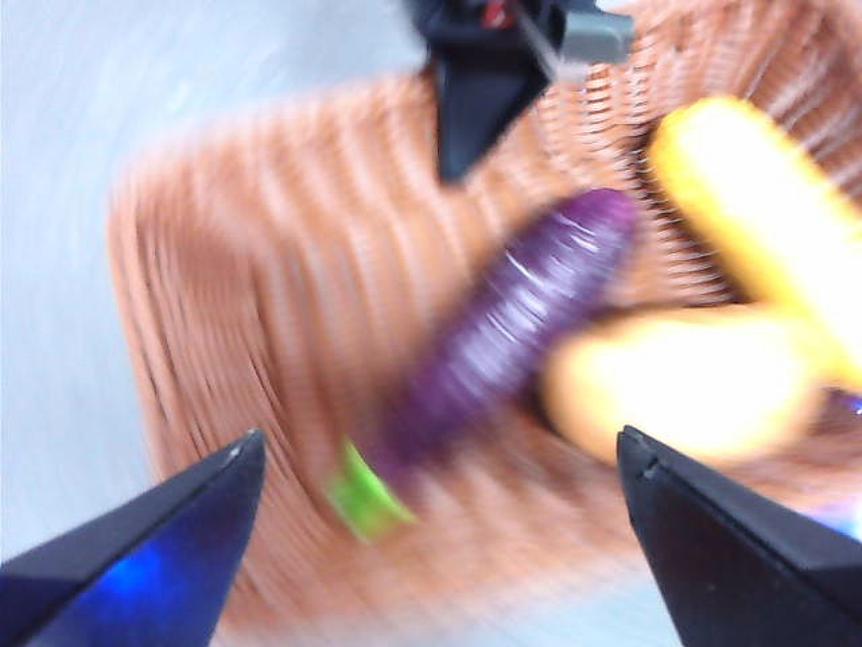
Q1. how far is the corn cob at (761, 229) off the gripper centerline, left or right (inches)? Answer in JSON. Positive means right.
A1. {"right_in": 5.6}

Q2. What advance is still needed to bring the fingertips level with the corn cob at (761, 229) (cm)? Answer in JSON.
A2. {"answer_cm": 15.8}

